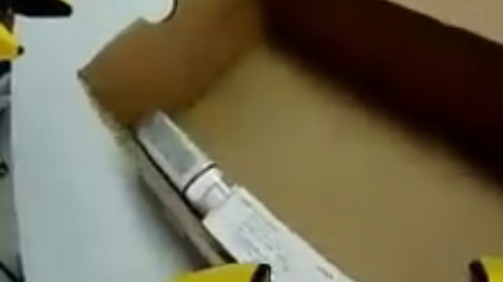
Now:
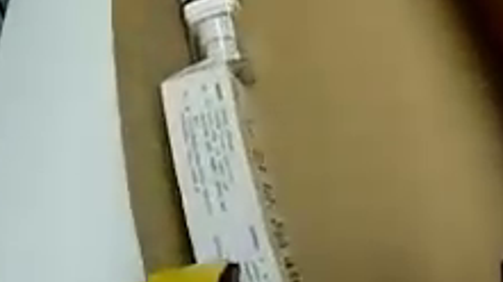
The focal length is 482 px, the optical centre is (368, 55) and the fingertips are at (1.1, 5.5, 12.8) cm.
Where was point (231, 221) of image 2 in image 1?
[298, 273]
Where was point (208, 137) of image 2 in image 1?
[255, 232]
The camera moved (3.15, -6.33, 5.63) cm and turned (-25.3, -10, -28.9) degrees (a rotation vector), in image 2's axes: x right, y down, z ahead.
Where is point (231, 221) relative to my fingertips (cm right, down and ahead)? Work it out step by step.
Match in image 1: (298, 273)
Lens distortion: large, but it has little effect on this depth
Without the rotation = (298, 273) rotated by (25.3, 10, 28.9) degrees = (346, 19)
Disparity in y = 19 - 221 = -202 px
Pixels from centre = 19 - 55 = -36 px
Depth = (focal length * move down - pixels from centre * move ahead) / disparity = (482 * (-6.33) - (-36) * 5.63) / (-202) = (-3051.06 - (-202.68)) / (-202) = -2848.38 / (-202) = 14.1 cm
Right of the camera ~ -4.3 cm
Down from the camera ~ 5.3 cm
Offset = (right, down, depth) - fingertips = (-4.3, 5.3, 14.1) - (1.1, 5.5, 12.8) = (-5.4, -0.2, 1.3) cm
Would the fingertips close on that exact spot? no
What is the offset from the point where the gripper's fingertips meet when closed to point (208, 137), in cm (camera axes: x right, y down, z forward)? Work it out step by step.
Match in image 1: (255, 232)
Lens distortion: large, but it has little effect on this depth
Without the rotation = (255, 232) rotated by (25.3, 10, 28.9) degrees = (327, -33)
Disparity in y = -33 - 137 = -170 px
Pixels from centre = -33 - 55 = -88 px
Depth = (focal length * move down - pixels from centre * move ahead) / disparity = (482 * (-6.33) - (-88) * 5.63) / (-170) = (-3051.06 - (-495.44)) / (-170) = -2555.62 / (-170) = 15.0 cm
Right of the camera ~ -5.3 cm
Down from the camera ~ 2.7 cm
Offset = (right, down, depth) - fingertips = (-5.3, 2.7, 15.0) - (1.1, 5.5, 12.8) = (-6.4, -2.8, 2.2) cm
Would the fingertips close on that exact spot? no
